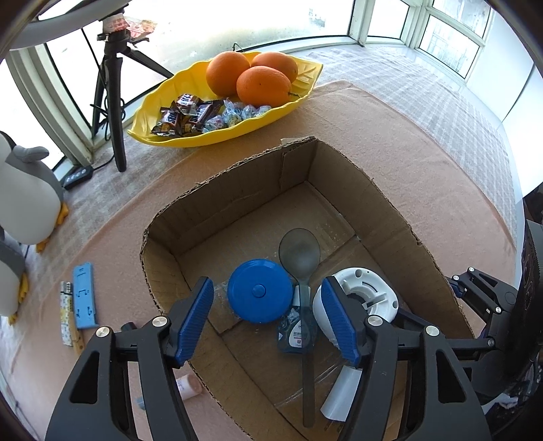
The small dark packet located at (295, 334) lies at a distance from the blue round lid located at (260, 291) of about 4.3 cm.
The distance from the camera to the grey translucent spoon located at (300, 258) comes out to 17.3 cm.
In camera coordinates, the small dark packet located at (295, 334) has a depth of 13.9 cm.
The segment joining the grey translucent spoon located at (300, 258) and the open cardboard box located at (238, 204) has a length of 7.1 cm.
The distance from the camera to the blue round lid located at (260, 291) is 15.2 cm.
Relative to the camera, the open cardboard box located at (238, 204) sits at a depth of 18.1 cm.
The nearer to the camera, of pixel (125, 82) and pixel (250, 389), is pixel (250, 389).
